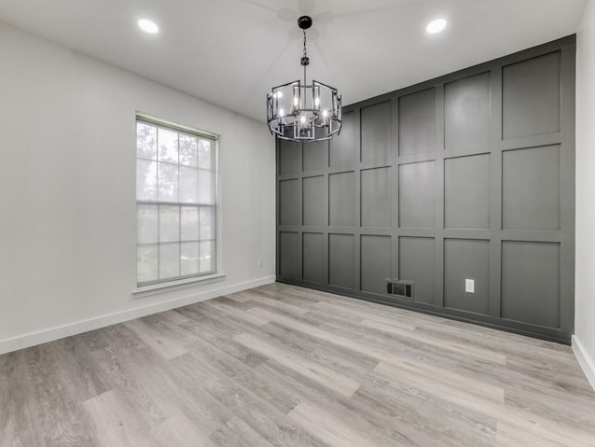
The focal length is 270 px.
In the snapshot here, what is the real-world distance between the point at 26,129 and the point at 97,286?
1572mm

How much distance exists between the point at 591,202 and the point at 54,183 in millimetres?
4459

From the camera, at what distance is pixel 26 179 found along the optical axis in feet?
7.80

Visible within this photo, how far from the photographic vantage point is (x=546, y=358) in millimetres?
2185

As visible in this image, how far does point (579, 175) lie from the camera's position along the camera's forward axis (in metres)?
2.29

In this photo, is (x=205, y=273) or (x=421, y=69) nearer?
(x=421, y=69)

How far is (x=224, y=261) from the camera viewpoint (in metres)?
4.02

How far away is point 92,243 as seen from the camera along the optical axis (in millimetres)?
2747

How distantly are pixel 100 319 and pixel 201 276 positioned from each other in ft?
4.02

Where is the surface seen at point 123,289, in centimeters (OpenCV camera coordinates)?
(-192, 73, 298)

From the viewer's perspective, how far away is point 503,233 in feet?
8.94

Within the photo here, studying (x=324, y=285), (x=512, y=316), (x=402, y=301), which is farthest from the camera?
(x=324, y=285)

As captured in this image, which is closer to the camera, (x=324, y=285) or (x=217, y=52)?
(x=217, y=52)

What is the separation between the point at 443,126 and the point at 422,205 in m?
0.93

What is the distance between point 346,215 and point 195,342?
2534mm

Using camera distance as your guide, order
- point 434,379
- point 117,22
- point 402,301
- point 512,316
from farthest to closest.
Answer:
point 402,301
point 512,316
point 117,22
point 434,379

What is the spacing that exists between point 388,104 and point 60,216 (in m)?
3.87

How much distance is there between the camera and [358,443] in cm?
136

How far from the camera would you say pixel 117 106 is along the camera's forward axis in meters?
2.93

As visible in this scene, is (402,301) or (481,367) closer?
(481,367)

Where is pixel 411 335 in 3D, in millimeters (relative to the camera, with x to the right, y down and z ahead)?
(1114, 1090, 2632)

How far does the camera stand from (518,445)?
4.41 ft

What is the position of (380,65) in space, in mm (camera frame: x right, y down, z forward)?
(901, -1700, 2909)
